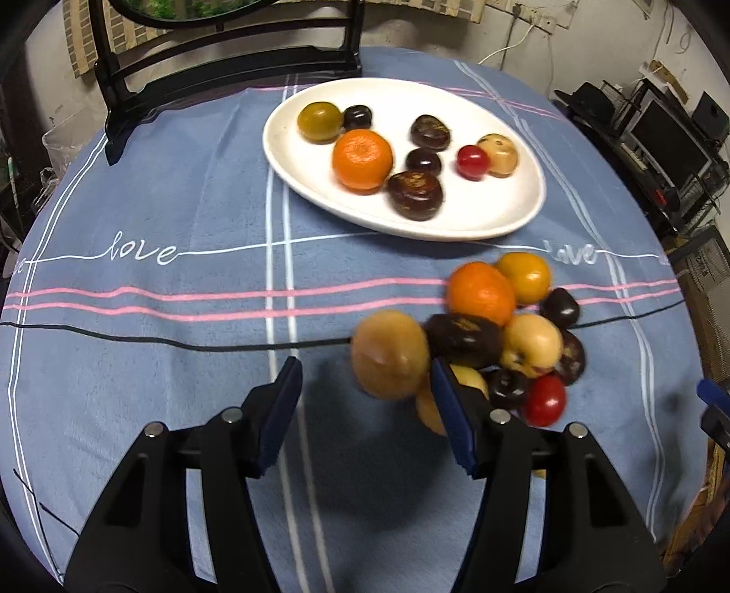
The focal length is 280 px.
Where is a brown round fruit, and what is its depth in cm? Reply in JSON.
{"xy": [388, 351], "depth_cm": 12.4}
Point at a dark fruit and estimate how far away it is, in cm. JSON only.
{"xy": [416, 194], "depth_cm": 18.0}
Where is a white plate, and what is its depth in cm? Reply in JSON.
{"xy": [492, 206], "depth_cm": 21.4}
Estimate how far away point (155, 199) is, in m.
0.190
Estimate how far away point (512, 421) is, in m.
0.071
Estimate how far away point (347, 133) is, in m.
0.180
